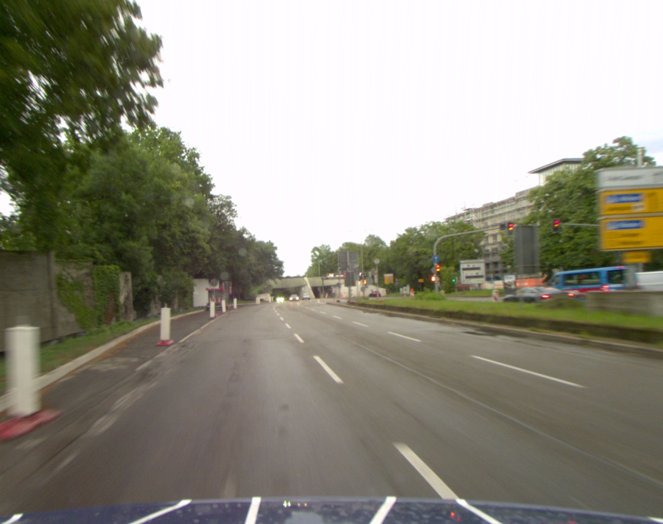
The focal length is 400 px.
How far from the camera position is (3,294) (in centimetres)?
1244

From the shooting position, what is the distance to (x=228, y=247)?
60232 millimetres

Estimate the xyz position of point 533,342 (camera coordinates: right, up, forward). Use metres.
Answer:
(6.01, -2.55, 13.57)

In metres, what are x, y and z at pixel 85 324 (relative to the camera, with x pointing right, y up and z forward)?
(-12.28, -3.02, 17.67)

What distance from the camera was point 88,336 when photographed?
1519 centimetres

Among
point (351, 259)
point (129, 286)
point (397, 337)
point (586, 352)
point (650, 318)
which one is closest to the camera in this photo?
point (586, 352)

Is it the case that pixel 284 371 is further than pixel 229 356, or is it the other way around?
pixel 229 356

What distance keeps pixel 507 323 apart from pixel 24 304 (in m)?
17.9

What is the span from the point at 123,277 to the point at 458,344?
77.5 feet

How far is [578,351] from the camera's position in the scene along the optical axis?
11.7 metres

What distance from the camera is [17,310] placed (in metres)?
12.8

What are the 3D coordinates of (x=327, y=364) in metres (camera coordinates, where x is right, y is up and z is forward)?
(-0.18, -2.48, 9.56)

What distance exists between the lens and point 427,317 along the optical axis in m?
22.7

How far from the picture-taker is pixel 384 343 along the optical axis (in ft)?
44.1

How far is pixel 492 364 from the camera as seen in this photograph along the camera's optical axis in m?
9.73

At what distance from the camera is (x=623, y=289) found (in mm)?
25799

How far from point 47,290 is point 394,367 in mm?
13114

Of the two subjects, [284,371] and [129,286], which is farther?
[129,286]

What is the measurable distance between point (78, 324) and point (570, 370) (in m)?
19.1

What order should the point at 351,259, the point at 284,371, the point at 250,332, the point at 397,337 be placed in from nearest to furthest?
the point at 284,371
the point at 397,337
the point at 250,332
the point at 351,259

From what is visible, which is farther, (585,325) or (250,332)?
(250,332)

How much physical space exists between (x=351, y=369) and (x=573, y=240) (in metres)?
59.5

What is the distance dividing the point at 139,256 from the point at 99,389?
76.4 feet
